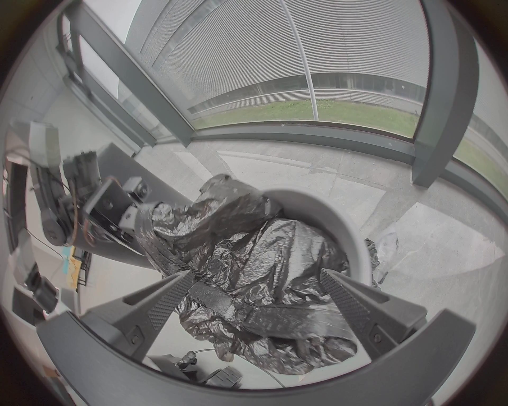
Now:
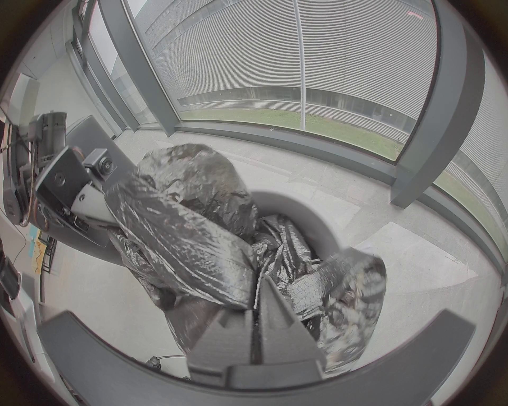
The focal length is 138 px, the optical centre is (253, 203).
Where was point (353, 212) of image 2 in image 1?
[375, 197]
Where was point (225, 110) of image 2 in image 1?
[235, 113]
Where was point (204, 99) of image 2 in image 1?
[213, 106]
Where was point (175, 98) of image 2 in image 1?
[185, 108]
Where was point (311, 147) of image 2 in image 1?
[325, 136]
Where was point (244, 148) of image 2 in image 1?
[260, 147]
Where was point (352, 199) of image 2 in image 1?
[374, 183]
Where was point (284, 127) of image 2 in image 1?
[295, 120]
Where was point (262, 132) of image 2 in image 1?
[275, 128]
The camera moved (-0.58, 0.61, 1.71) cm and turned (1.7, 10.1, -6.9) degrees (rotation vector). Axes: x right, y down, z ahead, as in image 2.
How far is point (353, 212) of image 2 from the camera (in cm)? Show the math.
Same point in image 1: (375, 197)
Lens distortion: too large to triangulate
Depth ~ 35.5 cm
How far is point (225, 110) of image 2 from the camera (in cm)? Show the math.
Same point in image 1: (235, 113)
Lens distortion: too large to triangulate
Depth ~ 63.6 cm
